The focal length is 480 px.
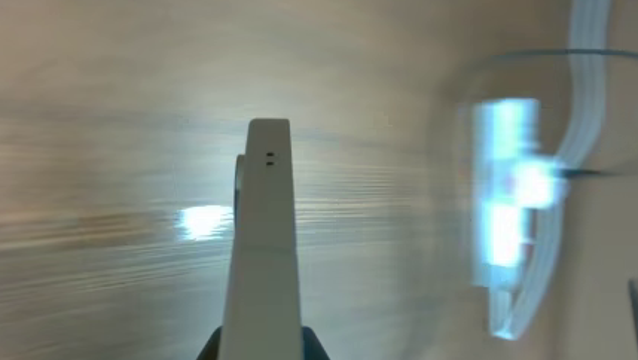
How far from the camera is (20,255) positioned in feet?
0.592

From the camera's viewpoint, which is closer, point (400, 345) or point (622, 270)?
point (400, 345)

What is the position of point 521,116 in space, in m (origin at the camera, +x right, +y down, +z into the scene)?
(0.203, -0.064, 0.512)

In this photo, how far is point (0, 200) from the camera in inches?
6.81

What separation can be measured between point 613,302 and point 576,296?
0.052 m

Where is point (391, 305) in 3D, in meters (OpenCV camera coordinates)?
(0.058, 0.103, 0.402)

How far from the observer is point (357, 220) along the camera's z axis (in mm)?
352

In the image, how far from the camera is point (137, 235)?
0.219 meters

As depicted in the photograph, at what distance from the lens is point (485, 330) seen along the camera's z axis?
56.4 centimetres

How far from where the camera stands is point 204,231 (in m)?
0.249

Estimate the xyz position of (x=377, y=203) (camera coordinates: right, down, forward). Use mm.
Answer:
(42, 17, 368)

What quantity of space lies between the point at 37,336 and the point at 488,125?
17.45 inches

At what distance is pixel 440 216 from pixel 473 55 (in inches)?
6.00

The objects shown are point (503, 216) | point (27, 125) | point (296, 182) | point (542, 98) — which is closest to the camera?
point (27, 125)

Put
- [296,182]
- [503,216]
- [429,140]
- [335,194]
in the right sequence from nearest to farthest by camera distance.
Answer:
[296,182]
[335,194]
[429,140]
[503,216]

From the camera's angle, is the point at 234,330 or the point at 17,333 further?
the point at 17,333

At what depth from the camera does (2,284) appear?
0.579 ft

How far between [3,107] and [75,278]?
0.077 m

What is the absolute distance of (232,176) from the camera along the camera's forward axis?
0.260 m

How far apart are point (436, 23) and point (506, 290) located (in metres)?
0.352

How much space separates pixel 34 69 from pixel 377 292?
0.950ft

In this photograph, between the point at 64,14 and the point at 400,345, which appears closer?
the point at 64,14

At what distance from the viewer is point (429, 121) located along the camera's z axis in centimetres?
41.5
